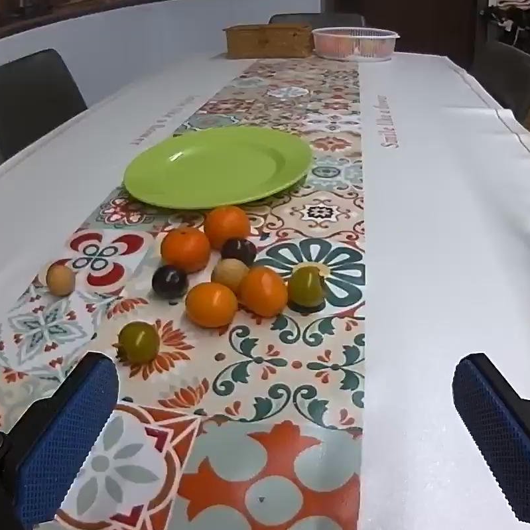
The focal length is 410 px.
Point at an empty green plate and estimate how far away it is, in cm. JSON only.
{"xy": [217, 165], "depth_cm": 48.2}
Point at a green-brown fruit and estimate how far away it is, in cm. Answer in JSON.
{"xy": [139, 341], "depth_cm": 23.9}
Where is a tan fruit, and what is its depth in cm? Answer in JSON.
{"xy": [60, 279], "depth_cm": 29.4}
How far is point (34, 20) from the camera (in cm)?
108.3
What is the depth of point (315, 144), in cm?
54.0
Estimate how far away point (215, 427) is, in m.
0.210
